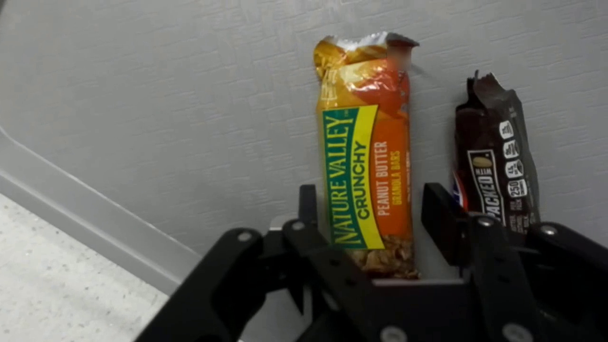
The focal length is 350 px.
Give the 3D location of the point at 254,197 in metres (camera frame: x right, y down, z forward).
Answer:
(-0.028, 0.017, 0.187)

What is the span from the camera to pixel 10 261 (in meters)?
0.205

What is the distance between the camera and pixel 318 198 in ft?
0.608

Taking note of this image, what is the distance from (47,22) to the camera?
178 millimetres

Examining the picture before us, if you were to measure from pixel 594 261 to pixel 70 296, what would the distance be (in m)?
0.254

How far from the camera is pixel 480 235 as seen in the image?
106mm

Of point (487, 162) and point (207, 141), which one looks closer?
point (487, 162)

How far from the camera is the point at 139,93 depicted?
0.594 feet

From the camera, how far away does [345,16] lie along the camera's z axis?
0.169 metres

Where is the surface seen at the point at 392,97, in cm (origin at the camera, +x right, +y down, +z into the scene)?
(3.7, -3.0, 14.9)

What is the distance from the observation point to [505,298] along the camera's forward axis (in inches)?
3.08

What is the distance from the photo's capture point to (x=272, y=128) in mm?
180

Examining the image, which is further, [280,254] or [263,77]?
[263,77]

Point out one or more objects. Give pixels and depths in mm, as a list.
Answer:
- rectangular grey tray (213,118): 181 mm
- oblong orange-yellow granola wrapper (365,166): 155 mm

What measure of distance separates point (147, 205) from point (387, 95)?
0.460ft

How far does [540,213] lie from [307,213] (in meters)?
0.129

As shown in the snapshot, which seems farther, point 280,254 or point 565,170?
point 565,170

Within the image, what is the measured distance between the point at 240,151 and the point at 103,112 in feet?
0.248
